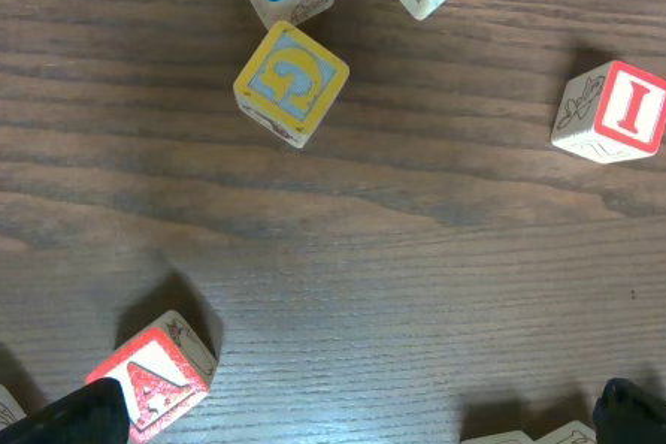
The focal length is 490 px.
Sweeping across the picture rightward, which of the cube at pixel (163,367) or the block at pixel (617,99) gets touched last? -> the block
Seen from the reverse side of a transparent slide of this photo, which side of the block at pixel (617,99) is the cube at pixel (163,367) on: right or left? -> right
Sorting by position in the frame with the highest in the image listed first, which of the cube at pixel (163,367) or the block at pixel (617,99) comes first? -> the block
